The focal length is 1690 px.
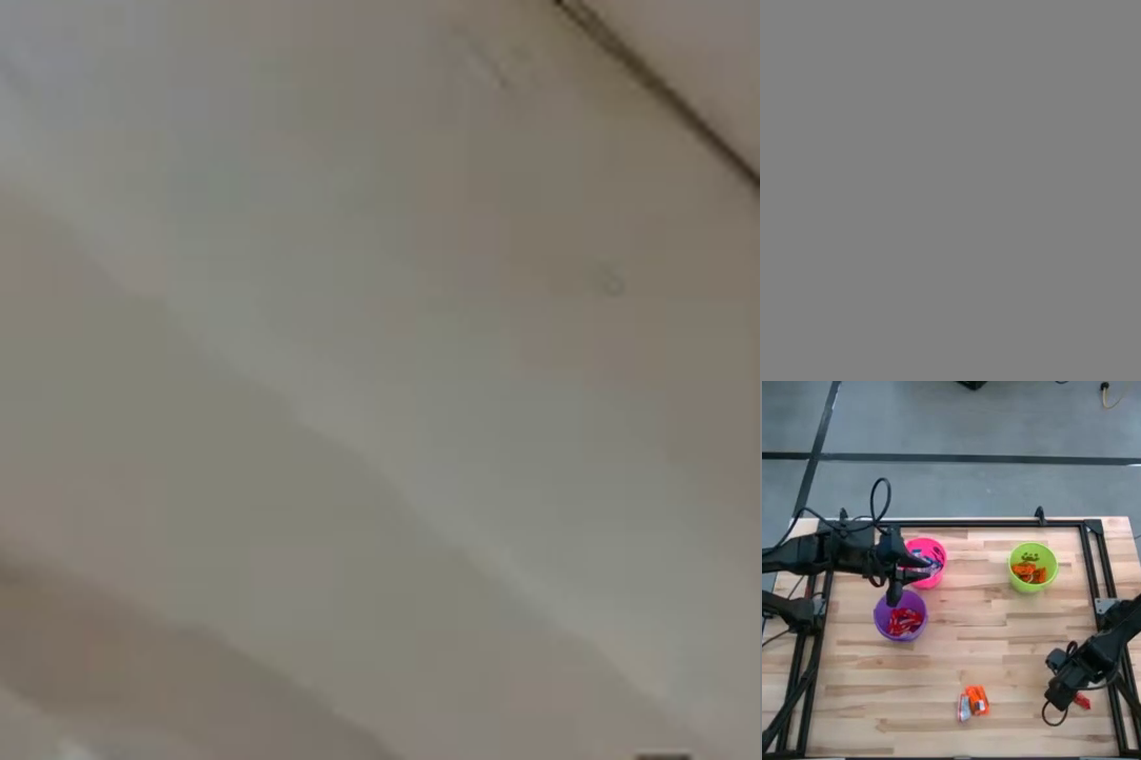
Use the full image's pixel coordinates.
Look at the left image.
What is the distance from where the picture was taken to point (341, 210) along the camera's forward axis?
12.9 centimetres

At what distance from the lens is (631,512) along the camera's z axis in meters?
0.131

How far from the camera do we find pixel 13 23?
133mm

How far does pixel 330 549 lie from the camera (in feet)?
0.474

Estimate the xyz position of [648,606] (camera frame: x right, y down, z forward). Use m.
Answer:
(0.021, 0.018, 0.134)

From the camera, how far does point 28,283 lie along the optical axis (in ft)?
0.472

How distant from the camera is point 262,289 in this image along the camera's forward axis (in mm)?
135

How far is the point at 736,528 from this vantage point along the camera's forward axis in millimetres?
128

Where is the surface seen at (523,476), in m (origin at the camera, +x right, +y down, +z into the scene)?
(0.011, 0.007, 0.133)

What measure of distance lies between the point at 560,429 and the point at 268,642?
3.7cm

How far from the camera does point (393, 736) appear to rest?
152 millimetres

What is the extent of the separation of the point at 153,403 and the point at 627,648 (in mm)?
43

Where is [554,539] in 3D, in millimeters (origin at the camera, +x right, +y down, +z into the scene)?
(14, 13, 135)

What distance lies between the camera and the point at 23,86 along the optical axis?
5.33 inches
